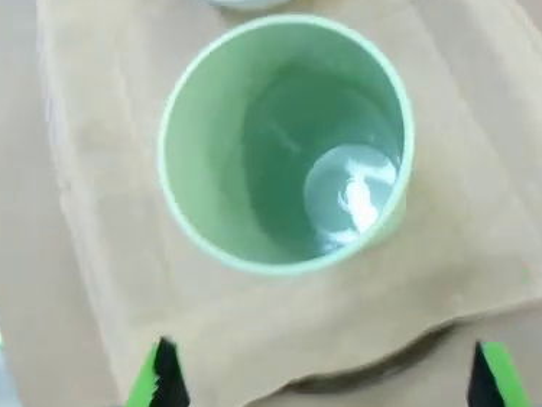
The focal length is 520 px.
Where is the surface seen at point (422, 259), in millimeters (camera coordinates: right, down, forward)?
(90, 34, 303)

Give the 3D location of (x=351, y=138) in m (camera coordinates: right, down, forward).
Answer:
(0.046, -0.038, 0.299)

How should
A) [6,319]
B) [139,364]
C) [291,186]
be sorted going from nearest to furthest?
1. [291,186]
2. [139,364]
3. [6,319]

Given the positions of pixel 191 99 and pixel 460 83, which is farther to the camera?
pixel 460 83

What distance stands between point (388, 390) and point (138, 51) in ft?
0.98

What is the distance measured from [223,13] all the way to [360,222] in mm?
180

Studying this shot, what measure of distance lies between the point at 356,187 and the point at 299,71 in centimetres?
11.0

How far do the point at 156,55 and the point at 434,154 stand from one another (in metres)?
0.21

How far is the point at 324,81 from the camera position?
229 mm

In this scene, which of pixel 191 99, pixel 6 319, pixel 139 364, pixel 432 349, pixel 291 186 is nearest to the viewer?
pixel 191 99

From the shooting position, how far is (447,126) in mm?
306

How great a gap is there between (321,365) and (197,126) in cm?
16.6

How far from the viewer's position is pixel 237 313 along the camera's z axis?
33.7cm

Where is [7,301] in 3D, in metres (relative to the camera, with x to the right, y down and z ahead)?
(-0.230, 0.084, 0.413)

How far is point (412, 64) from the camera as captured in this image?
0.32 m

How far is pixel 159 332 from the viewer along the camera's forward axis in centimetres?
34.1

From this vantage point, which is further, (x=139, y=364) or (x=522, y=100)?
(x=139, y=364)

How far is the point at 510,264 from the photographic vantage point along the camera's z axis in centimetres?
27.6

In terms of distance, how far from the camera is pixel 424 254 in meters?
0.30

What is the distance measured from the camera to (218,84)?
8.29 inches

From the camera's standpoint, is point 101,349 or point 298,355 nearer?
point 298,355

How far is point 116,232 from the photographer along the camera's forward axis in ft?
1.17

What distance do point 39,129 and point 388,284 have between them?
0.31m
